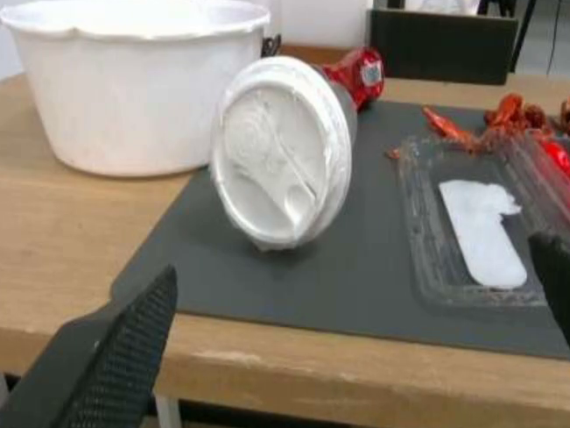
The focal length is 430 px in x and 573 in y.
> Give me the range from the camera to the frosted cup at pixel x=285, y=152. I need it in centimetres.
The camera is 24.6 centimetres from the frosted cup at pixel x=285, y=152.
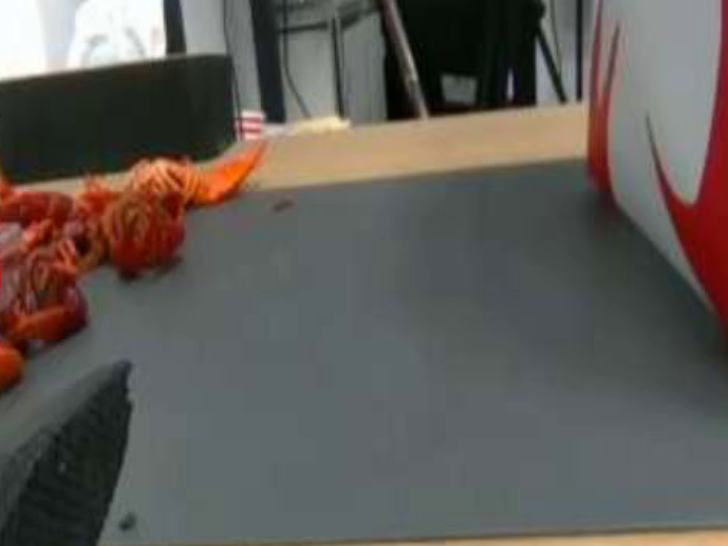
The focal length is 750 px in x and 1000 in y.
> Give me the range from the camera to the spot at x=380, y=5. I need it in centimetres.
The camera is 257.1 centimetres from the spot at x=380, y=5.
